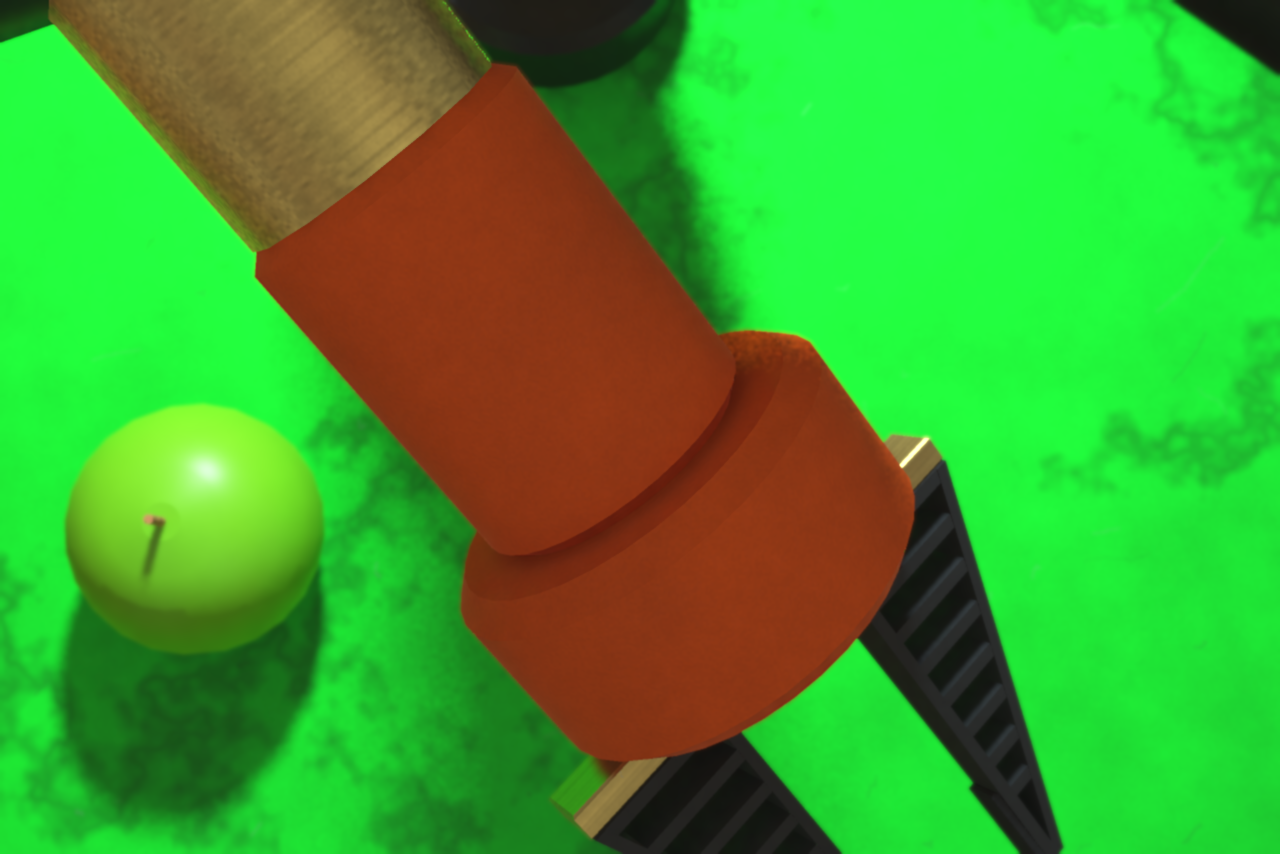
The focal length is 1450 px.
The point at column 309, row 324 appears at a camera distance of 9 in.
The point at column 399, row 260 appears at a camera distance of 8 in.
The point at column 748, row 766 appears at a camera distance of 11 in.
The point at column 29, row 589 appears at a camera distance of 17 in.
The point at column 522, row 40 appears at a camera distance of 17 in.
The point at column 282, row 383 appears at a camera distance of 18 in.
